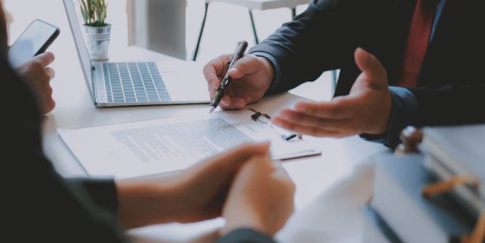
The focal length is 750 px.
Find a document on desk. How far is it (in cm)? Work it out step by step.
Position in the image: (172, 142)
Edge pixels: (72, 150), (320, 152)
Size in the image = sqrt((320 - 72)^2 + (152 - 150)^2) = 248 px
Actual size ≈ 35.4 cm
Distance from the camera = focal length * actual size / size in the image = 750 * 35.4 / 248 = 107.1 cm
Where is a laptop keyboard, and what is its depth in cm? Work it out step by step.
Position in the image: (134, 83)
Edge pixels: (104, 77), (166, 88)
Size in the image = sqrt((166 - 104)^2 + (88 - 77)^2) = 63 px
Actual size ≈ 11.2 cm
Distance from the camera = focal length * actual size / size in the image = 750 * 11.2 / 63 = 133.3 cm
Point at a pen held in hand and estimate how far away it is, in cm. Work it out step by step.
Position in the image: (227, 76)
Edge pixels: (209, 113), (244, 40)
Size in the image = sqrt((244 - 209)^2 + (113 - 40)^2) = 81 px
Actual size ≈ 13.1 cm
Distance from the camera = focal length * actual size / size in the image = 750 * 13.1 / 81 = 121.3 cm
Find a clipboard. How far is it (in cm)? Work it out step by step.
Position in the image: (286, 138)
Edge pixels: (247, 108), (310, 156)
Size in the image = sqrt((310 - 247)^2 + (156 - 108)^2) = 79 px
Actual size ≈ 11.6 cm
Distance from the camera = focal length * actual size / size in the image = 750 * 11.6 / 79 = 110.1 cm
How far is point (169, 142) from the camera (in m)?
1.072
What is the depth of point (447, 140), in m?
0.773
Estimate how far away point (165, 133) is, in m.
1.101
